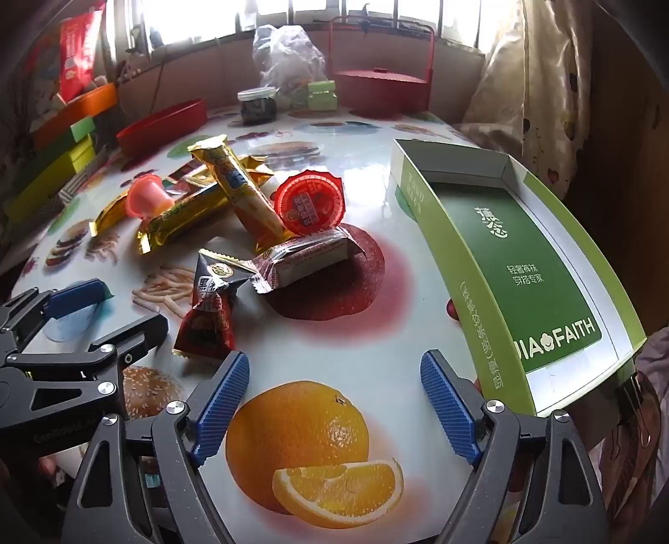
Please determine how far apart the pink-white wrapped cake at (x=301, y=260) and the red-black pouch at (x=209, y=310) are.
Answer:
approximately 57 millimetres
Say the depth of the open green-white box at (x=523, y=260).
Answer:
approximately 160 millimetres
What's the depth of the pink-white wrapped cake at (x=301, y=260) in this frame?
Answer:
approximately 143 millimetres
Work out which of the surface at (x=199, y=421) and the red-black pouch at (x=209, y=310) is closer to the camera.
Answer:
the surface at (x=199, y=421)
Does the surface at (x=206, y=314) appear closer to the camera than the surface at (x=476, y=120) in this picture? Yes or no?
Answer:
yes
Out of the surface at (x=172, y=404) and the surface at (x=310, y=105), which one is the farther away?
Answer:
the surface at (x=310, y=105)
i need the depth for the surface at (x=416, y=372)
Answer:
approximately 117 millimetres
